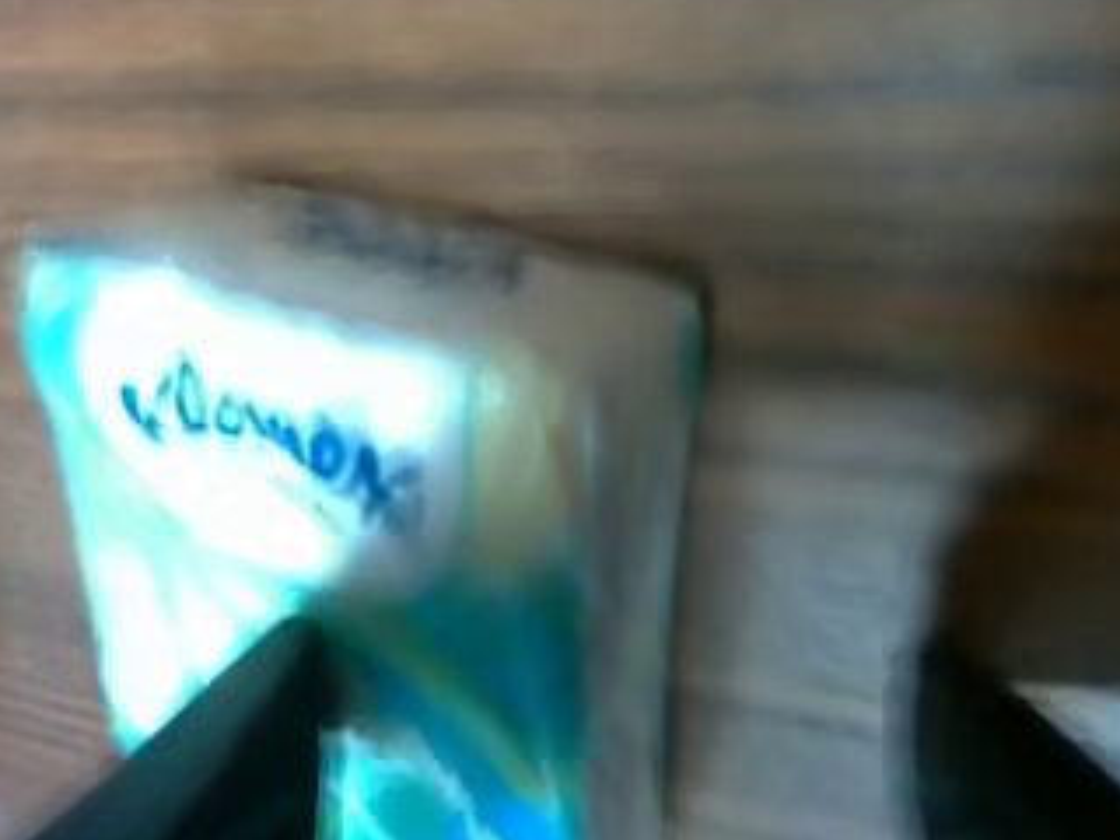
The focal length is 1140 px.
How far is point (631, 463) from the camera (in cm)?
9.1
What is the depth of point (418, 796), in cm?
9.4
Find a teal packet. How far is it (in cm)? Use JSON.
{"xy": [365, 393], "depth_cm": 8.4}
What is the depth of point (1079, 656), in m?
0.10
